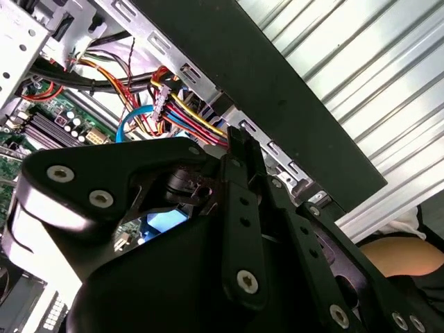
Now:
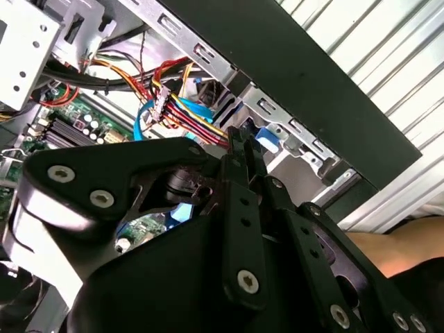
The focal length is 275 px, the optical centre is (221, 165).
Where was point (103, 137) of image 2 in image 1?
[84, 135]
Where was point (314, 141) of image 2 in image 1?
[290, 163]
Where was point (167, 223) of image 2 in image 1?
[143, 229]
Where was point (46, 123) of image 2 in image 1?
[26, 116]
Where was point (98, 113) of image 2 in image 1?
[82, 110]
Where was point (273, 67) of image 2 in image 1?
[256, 92]
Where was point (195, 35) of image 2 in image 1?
[183, 55]
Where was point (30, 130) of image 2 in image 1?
[8, 121]
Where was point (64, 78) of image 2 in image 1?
[50, 76]
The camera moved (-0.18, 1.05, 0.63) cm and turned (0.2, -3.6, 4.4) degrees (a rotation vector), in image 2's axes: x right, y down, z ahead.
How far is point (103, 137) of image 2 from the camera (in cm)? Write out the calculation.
Match in image 1: (84, 135)
Lens distortion: small
Without the rotation = (84, 135) rotated by (-0.2, 3.6, -4.4) degrees = (103, 146)
Parallax in y = 146 − 137 = 9 px, too small to triangulate
Depth ≈ 32.6 cm
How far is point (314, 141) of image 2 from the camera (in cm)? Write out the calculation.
Match in image 1: (290, 163)
Lens distortion: small
Without the rotation = (290, 163) rotated by (-0.2, 3.6, -4.4) degrees = (308, 158)
Parallax in y = 158 − 141 = 17 px
Pixels from centre = 158 − 165 = -7 px
Depth = (focal length × move down − pixels from centre × move ahead) / parallax = (275 × 1.05 − (-7) × 0.63) / 17 = (288.75 − (-4.41)) / 17 = 293.16 / 17 = 17.2 cm
